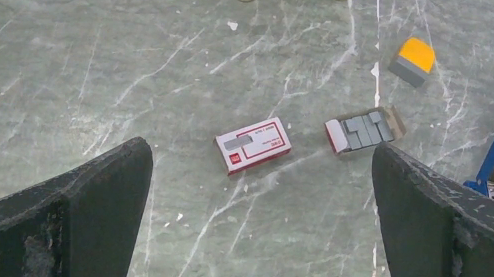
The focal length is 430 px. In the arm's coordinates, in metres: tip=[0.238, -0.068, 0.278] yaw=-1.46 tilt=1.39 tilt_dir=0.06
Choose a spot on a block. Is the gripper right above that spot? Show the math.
Block: at (412, 60)
Going straight down, the gripper lands at: (193, 257)
Error right in the picture ≈ 0.233 m
Error up in the picture ≈ 0.228 m
Picture right, in the arm's axes = (cos(yaw), sin(yaw)) = (cos(-1.46), sin(-1.46)) = (0.111, -0.994)
Picture up, in the arm's axes = (-sin(yaw), cos(yaw)) = (0.994, 0.111)
Move = error right × picture right + error up × picture up = 0.233 × (0.111, -0.994) + 0.228 × (0.994, 0.111) = (0.252, -0.206) m
Target = tip + move = (0.238, -0.068) + (0.252, -0.206) = (0.490, -0.274) m
Length of the move = √(0.252² + (-0.206)²) = 0.325 m
Lined up (within 0.02 m)? 0.325 ≥ 0.02, so no
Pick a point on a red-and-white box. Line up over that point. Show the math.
Red-and-white box: at (251, 145)
Going straight down, the gripper lands at: (193, 257)
Error right in the picture ≈ 0.045 m
Error up in the picture ≈ 0.104 m
Picture right, in the arm's axes = (cos(yaw), sin(yaw)) = (cos(-1.46), sin(-1.46)) = (0.111, -0.994)
Picture up, in the arm's axes = (-sin(yaw), cos(yaw)) = (0.994, 0.111)
Move = error right × picture right + error up × picture up = 0.045 × (0.111, -0.994) + 0.104 × (0.994, 0.111) = (0.108, -0.033) m
Target = tip + move = (0.238, -0.068) + (0.108, -0.033) = (0.346, -0.101) m
Length of the move = √(0.108² + (-0.033)²) = 0.113 m
Lined up to begin with (within 0.02 m)? 0.113 ≥ 0.02, so no
